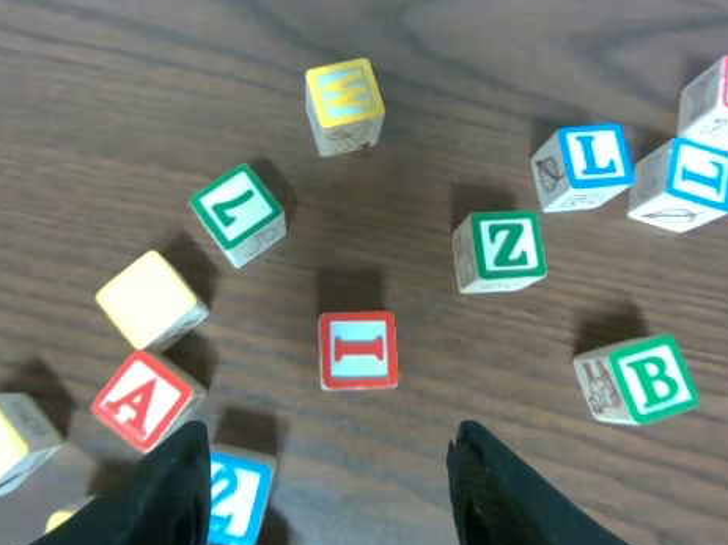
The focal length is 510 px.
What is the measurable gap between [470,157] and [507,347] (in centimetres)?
9.6

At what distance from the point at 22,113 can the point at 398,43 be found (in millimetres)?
197

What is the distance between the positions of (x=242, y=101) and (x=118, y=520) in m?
0.23

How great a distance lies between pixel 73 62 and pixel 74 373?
15.9cm

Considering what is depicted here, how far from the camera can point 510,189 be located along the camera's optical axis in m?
0.26

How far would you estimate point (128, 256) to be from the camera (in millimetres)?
232

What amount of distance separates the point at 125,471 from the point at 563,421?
0.20 metres

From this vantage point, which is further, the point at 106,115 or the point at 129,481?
the point at 106,115

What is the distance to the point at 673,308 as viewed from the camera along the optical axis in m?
0.26

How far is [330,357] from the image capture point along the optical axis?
203 millimetres

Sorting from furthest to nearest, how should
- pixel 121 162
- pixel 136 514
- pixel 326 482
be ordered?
pixel 121 162, pixel 326 482, pixel 136 514

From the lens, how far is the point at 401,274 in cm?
24.5

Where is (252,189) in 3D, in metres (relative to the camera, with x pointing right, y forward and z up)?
(-0.048, 0.214, 0.035)

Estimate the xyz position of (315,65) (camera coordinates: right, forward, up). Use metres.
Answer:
(-0.026, 0.265, 0.109)

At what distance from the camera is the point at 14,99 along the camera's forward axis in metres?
0.24

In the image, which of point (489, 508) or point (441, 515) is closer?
point (489, 508)

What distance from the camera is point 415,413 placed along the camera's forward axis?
23.1 cm

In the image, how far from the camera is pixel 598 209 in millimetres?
262

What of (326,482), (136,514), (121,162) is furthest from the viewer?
(121,162)

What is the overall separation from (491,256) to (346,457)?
0.11 m

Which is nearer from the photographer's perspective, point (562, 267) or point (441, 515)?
point (441, 515)

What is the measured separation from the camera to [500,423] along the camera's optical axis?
0.23 metres

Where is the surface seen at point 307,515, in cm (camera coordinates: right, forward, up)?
(-2.4, 21.6, -10.4)
